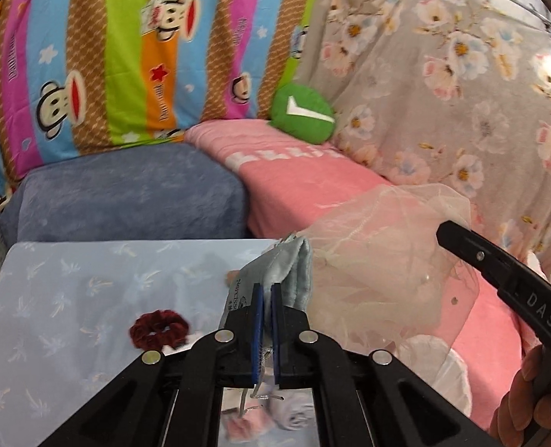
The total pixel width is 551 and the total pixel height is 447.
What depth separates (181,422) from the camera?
3.8 centimetres

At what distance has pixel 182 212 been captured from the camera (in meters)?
0.61

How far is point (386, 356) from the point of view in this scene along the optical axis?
62mm

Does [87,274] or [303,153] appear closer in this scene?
[87,274]

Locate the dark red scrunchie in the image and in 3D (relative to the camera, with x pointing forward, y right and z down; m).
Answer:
(158, 328), at (0.277, -0.161, 0.144)

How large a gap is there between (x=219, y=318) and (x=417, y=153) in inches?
39.85

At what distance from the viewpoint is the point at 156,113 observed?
2.377ft

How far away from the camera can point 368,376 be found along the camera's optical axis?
6.0cm

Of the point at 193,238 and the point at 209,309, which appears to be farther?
the point at 193,238

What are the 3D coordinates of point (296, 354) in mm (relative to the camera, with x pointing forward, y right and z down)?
(72, 7, 45)

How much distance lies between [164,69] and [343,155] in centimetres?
94.8

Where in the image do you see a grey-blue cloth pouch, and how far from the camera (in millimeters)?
(290, 265), 125 millimeters

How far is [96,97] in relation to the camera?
510 mm

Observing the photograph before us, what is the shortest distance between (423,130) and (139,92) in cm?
111.3

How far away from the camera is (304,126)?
1.12 meters

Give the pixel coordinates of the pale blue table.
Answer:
(52, 286)

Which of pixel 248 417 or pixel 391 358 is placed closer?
pixel 391 358

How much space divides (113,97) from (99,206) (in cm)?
39.8

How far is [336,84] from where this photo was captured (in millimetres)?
1050

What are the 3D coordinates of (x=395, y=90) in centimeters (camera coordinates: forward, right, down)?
(83.9, 53.9, -60.0)
